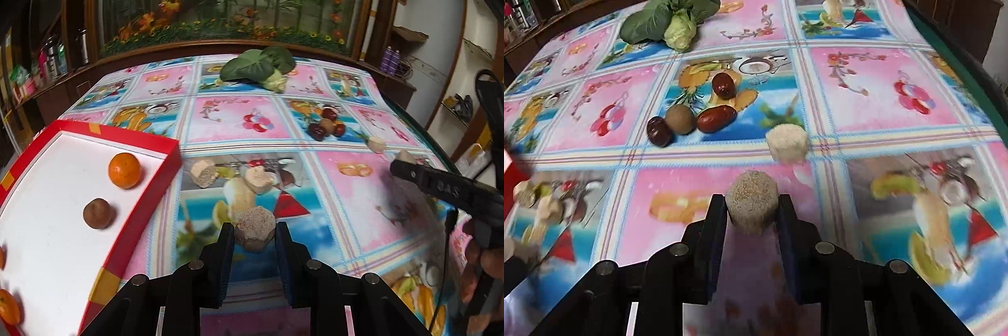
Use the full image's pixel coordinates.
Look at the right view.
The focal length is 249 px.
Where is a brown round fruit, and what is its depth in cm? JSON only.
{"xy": [681, 119], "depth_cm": 17.8}
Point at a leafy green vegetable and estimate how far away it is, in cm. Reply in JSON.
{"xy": [672, 19], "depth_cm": 26.4}
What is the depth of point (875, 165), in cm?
15.0
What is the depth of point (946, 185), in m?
0.128
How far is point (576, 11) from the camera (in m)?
0.972
